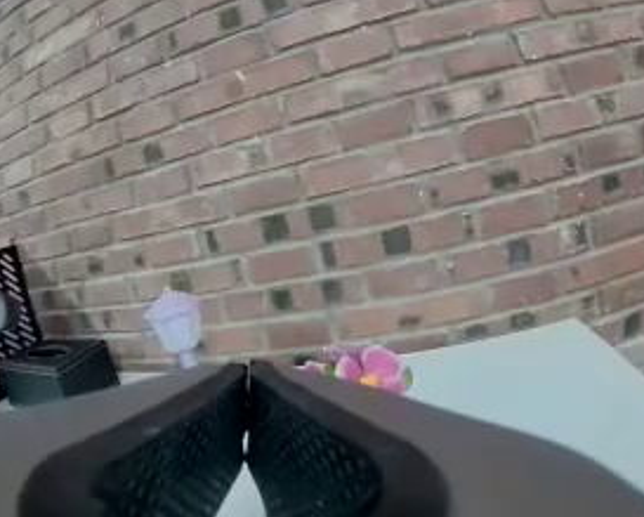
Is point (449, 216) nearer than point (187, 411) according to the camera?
No

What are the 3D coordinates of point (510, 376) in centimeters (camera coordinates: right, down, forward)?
(24.7, 15.8, 45.6)

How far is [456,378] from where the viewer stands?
0.48 m

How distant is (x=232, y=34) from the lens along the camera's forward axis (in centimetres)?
49.1

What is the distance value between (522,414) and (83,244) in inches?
30.15

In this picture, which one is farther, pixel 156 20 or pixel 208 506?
pixel 156 20

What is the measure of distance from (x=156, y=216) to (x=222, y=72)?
279 millimetres

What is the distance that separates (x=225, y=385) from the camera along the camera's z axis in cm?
9.9

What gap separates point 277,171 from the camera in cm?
54.2

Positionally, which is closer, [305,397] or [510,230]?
[305,397]

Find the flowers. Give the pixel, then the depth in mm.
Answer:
(362, 369), 292 mm

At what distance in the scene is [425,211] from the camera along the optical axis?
0.53 m

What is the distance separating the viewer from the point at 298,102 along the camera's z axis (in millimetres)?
511

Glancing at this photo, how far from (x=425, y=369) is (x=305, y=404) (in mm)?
479

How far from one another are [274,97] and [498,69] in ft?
1.14

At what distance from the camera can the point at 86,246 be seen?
620mm

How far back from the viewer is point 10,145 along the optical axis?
59.0 centimetres

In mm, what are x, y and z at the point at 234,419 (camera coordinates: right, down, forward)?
(-25, 50, 105)
